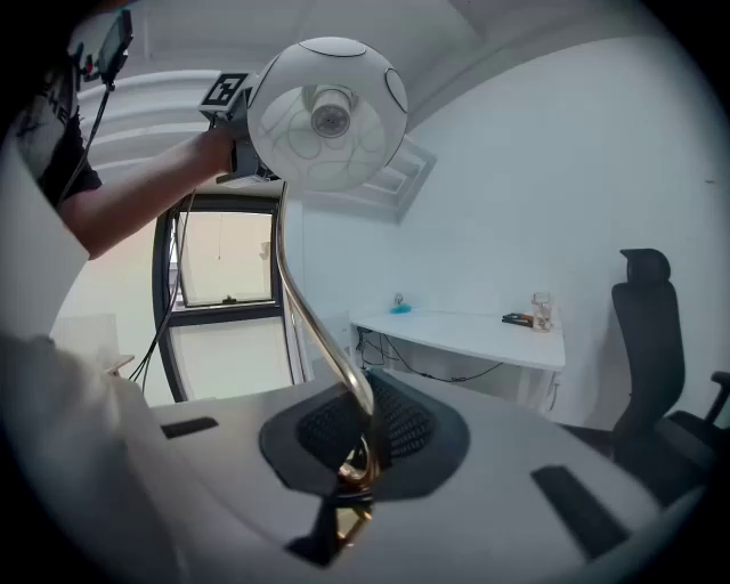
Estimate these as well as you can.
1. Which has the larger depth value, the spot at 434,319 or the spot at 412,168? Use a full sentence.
Of the spot at 434,319 and the spot at 412,168, the more distant from the viewpoint is the spot at 412,168.
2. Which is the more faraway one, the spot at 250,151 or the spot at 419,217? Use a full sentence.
Of the pair the spot at 250,151 and the spot at 419,217, the one farther out is the spot at 419,217.
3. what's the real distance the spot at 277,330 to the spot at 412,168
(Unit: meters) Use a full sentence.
In the real scene, the spot at 277,330 and the spot at 412,168 are separated by 1.775 m, point to point.
